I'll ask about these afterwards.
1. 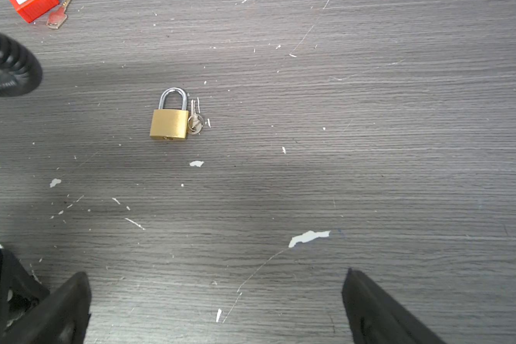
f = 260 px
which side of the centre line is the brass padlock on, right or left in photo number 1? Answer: left
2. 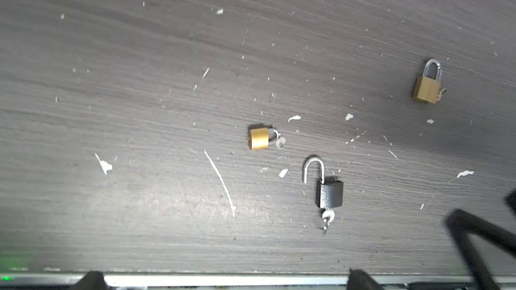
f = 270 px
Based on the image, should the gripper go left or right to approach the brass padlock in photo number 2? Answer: right
